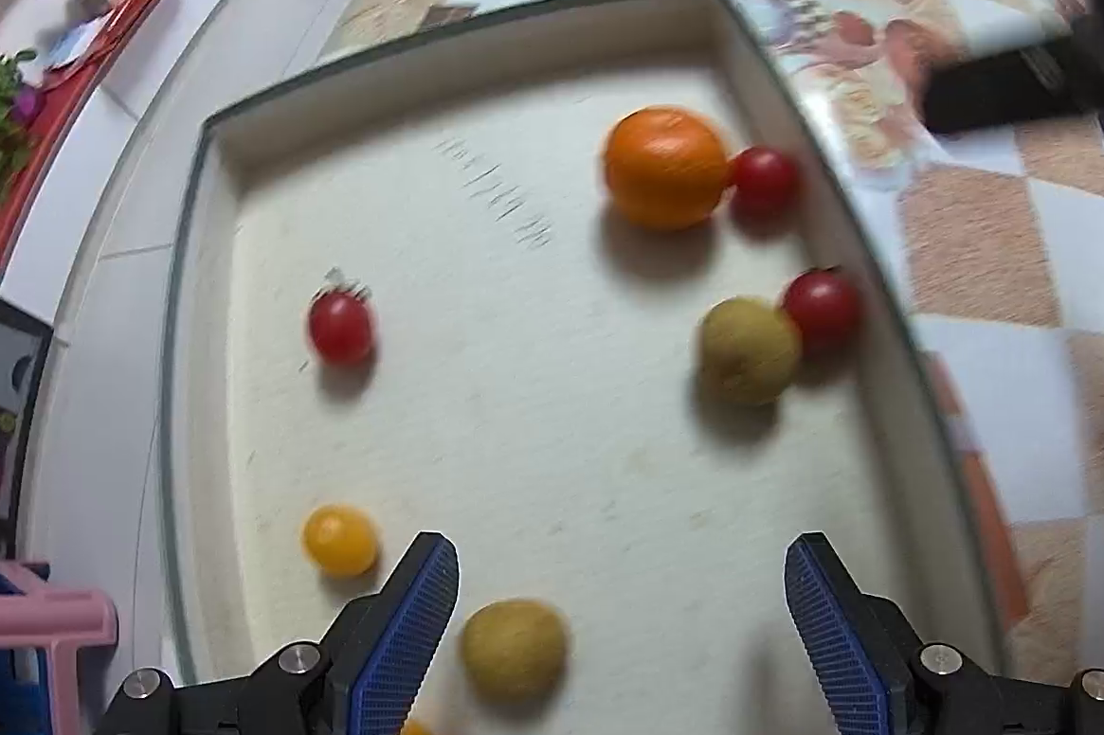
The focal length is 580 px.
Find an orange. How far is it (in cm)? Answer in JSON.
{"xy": [665, 169], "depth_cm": 15.1}
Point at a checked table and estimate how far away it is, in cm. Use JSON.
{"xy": [976, 235], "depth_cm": 17.6}
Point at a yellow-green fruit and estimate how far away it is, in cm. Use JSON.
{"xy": [514, 649], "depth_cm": 12.3}
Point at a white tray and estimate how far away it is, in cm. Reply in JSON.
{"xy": [256, 273], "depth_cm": 18.4}
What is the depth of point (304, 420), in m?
0.17
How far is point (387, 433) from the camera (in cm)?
16.2
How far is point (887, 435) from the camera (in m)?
0.15
